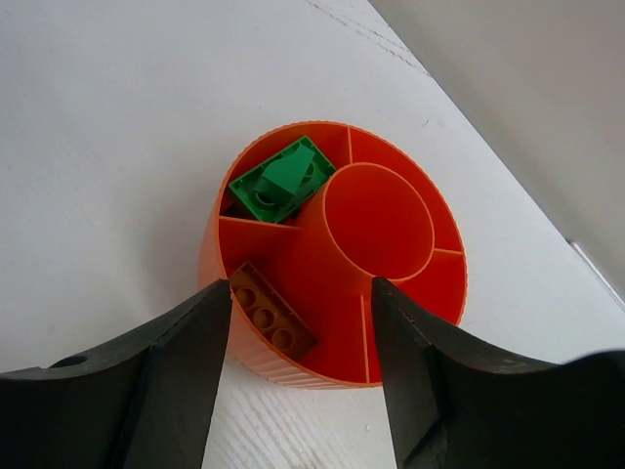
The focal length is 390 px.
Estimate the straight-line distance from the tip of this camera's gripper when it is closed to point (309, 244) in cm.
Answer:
3.9

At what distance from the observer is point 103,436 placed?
6.1 cm

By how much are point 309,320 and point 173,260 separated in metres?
0.103

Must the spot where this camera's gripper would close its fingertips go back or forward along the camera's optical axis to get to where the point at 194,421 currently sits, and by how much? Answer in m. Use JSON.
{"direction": "back", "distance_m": 0.046}

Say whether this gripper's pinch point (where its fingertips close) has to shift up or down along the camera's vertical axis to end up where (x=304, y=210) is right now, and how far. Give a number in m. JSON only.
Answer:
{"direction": "up", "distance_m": 0.033}

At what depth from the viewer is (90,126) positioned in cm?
26.6

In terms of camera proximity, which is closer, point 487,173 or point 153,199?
point 153,199

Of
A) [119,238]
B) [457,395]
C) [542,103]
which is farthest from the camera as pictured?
[542,103]

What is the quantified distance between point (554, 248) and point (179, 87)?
0.416 m

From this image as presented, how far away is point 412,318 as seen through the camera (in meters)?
0.099

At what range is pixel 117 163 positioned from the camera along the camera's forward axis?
0.264 meters

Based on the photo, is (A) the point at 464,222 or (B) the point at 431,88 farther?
(B) the point at 431,88

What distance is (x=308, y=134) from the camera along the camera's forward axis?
22.7cm

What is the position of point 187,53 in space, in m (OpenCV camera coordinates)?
(-0.108, -0.156, 0.324)

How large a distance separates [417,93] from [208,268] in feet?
1.129

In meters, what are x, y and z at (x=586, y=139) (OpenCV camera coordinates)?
(0.292, -0.105, 0.410)

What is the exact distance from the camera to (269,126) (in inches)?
12.96

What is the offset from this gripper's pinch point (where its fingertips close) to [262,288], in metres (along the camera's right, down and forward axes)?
(-0.024, 0.010, 0.070)

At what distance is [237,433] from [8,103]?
0.258 metres

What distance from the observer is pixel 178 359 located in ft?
0.302

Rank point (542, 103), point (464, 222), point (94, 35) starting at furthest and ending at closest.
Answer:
point (542, 103), point (464, 222), point (94, 35)

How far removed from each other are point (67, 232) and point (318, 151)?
0.162 m

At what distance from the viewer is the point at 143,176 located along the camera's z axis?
0.879ft

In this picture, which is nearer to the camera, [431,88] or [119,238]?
[119,238]

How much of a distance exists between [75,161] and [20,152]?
0.031 meters

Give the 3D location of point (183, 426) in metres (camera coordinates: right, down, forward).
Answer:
(-0.033, 0.047, 0.095)

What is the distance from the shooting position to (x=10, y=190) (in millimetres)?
231
